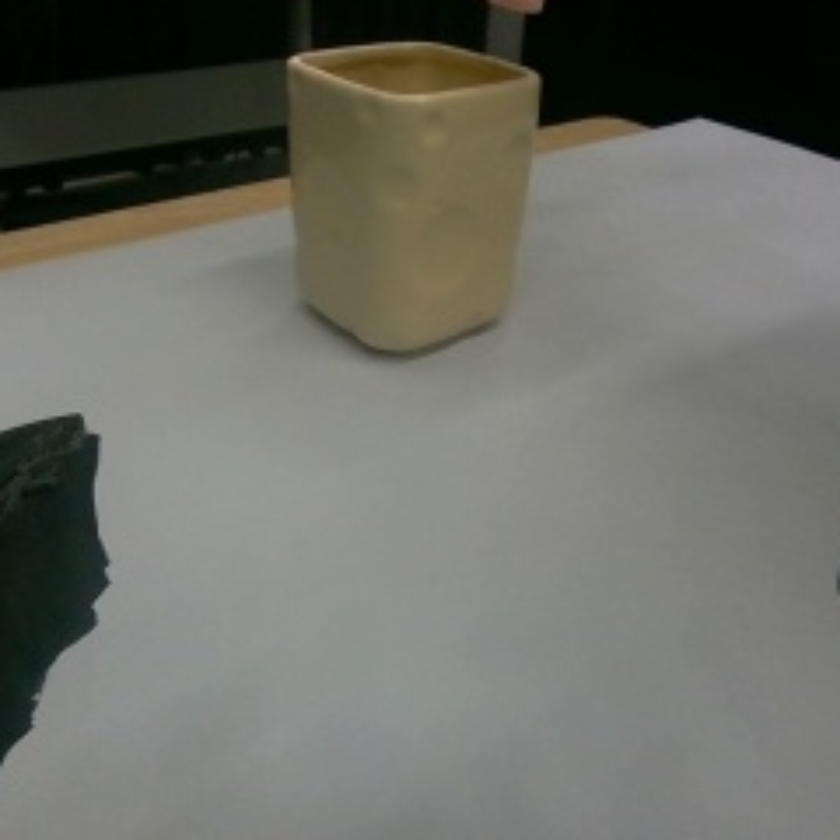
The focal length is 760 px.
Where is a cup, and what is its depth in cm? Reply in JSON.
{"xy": [411, 113], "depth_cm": 27.0}
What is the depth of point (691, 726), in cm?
19.8
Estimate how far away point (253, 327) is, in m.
0.353
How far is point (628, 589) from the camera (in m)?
0.235
